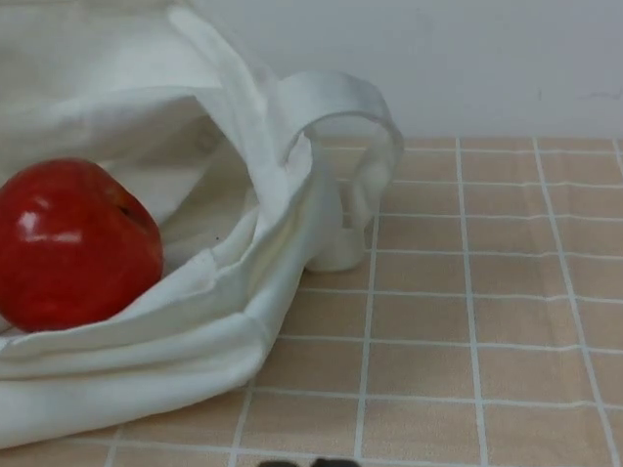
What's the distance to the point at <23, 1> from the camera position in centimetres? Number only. 41.6
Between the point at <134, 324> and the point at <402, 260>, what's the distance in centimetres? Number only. 19.3
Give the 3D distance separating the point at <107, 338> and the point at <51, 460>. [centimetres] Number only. 6.5
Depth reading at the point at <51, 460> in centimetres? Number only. 34.6
